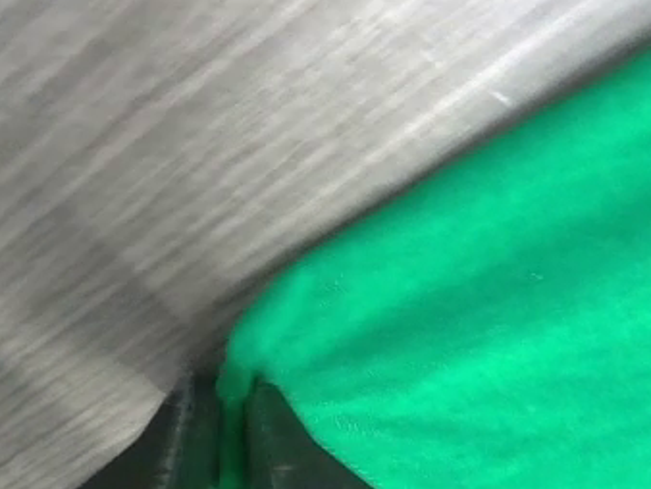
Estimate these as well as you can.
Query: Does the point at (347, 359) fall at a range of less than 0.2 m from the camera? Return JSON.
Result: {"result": true}
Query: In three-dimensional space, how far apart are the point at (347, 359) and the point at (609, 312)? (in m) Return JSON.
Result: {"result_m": 0.051}
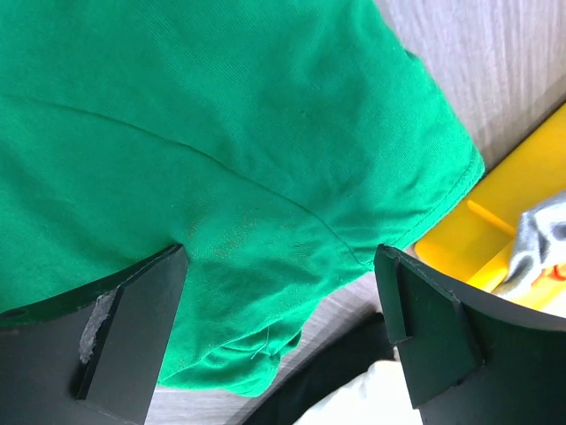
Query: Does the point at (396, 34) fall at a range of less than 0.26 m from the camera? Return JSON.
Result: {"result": true}
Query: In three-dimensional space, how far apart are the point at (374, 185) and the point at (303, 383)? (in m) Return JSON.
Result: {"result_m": 0.191}
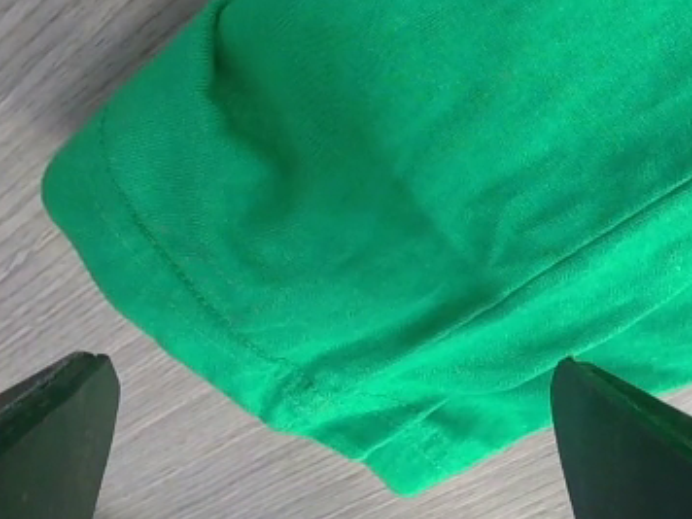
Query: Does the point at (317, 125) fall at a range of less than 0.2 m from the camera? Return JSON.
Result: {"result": true}
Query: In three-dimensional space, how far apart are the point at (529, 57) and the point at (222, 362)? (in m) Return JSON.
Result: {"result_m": 0.092}
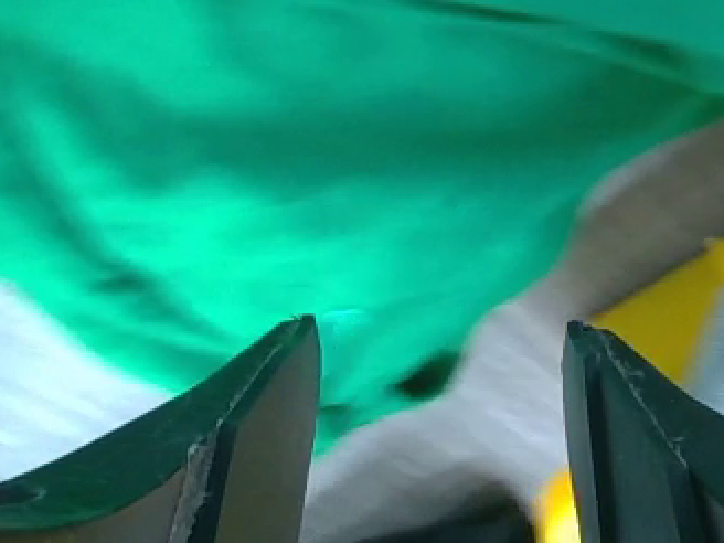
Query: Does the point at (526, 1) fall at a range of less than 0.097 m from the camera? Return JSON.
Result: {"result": false}
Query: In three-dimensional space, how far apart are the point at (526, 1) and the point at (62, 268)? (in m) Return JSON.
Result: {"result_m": 0.103}
